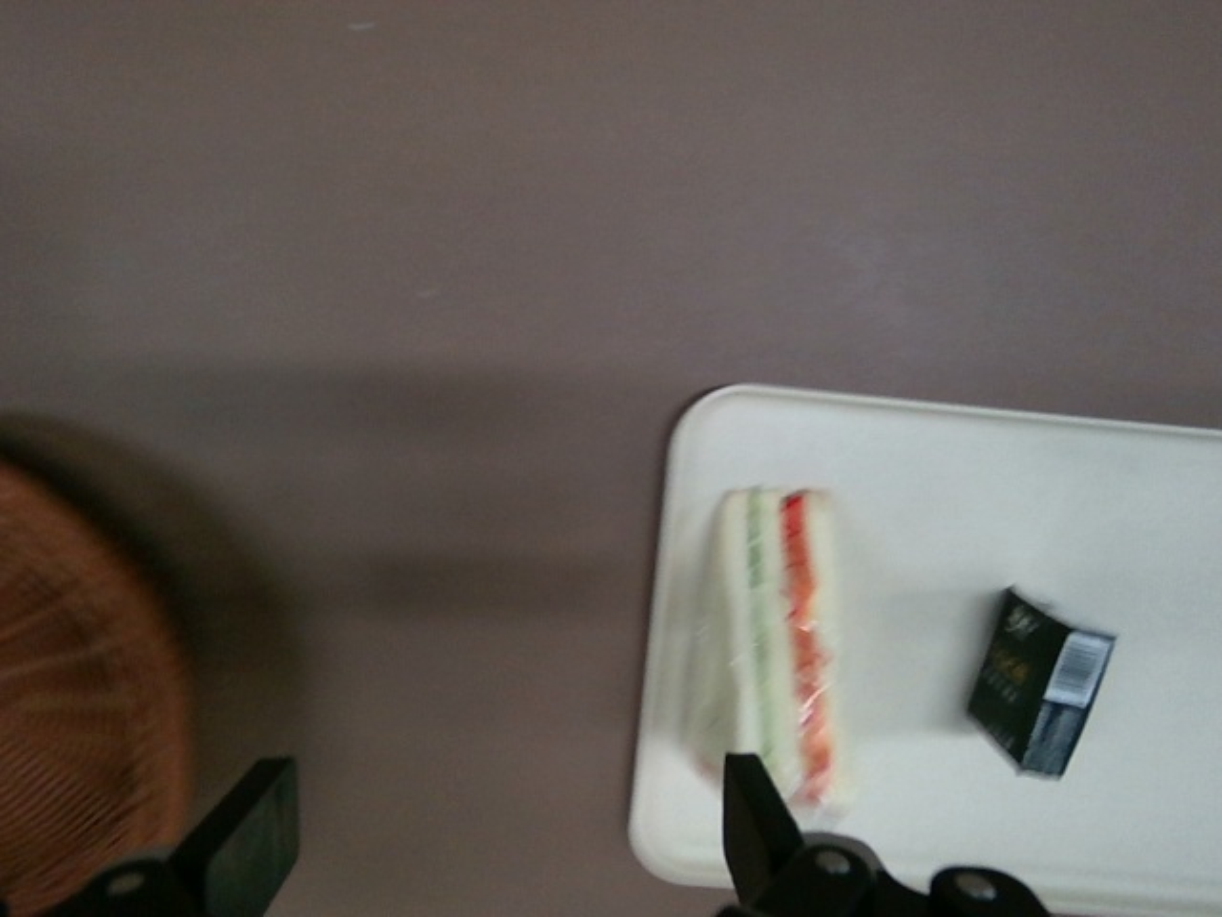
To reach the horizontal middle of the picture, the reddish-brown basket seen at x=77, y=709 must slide right.
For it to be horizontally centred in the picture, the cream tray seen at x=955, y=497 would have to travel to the left.
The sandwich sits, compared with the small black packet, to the left in the photo.
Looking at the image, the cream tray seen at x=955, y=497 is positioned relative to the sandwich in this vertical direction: up.
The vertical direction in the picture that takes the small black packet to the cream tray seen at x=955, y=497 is up.
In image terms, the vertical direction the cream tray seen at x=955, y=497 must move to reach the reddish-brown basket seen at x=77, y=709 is down.
